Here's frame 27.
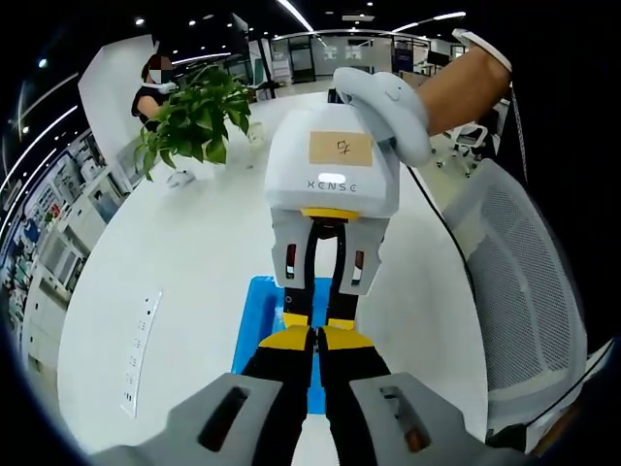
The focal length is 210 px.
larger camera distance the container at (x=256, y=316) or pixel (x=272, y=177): The container at (x=256, y=316).
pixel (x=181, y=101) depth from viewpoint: 38.6 cm.
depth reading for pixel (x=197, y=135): 42.3 cm.
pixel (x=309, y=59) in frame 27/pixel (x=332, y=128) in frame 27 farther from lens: Pixel (x=309, y=59) in frame 27.
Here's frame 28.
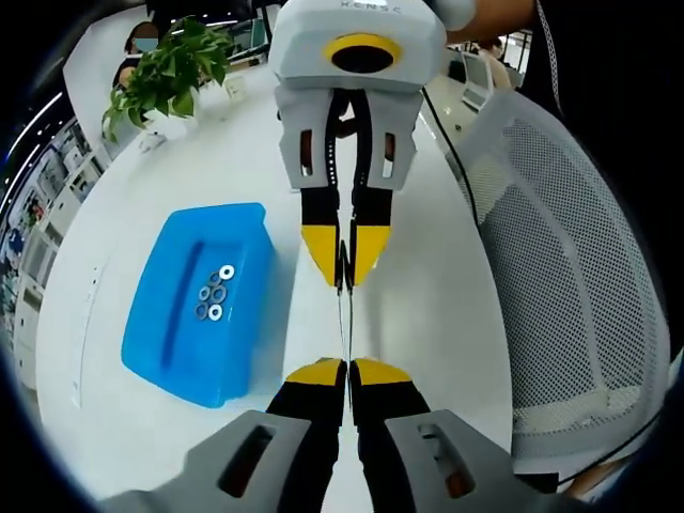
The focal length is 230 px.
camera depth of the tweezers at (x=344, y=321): 18.2 cm.
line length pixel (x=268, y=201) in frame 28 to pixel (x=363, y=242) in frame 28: 17.5 cm.
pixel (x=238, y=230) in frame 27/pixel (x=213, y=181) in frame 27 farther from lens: Pixel (x=213, y=181) in frame 27.
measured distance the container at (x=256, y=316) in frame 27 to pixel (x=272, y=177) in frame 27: 23.1 cm.
